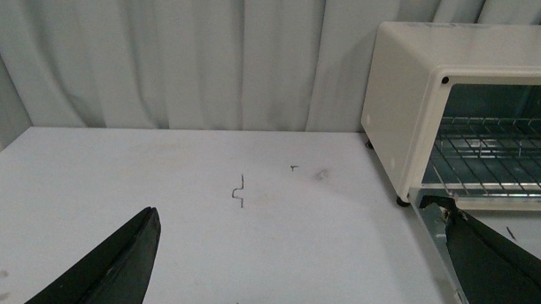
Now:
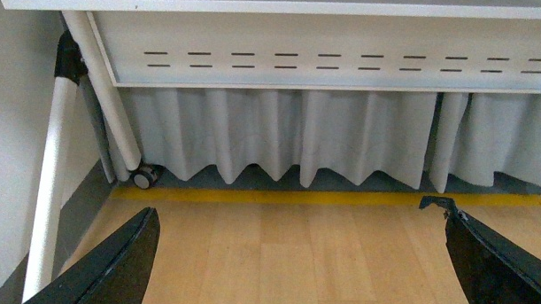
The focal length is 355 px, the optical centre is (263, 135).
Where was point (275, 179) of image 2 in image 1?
hidden
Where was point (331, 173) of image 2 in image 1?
hidden
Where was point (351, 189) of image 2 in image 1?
hidden
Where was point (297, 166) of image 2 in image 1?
hidden
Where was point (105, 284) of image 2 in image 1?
on the gripper
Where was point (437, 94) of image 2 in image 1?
hidden
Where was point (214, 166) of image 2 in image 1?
hidden
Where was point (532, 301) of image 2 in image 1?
on the gripper
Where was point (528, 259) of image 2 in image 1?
on the gripper
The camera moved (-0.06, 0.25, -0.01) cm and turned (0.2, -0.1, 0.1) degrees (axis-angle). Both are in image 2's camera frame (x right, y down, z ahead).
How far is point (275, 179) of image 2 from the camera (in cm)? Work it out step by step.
In image 1: hidden, so can't triangulate
Depth ≈ 94.7 cm
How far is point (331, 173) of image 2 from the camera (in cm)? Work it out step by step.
In image 1: hidden, so can't triangulate
Depth ≈ 99.6 cm
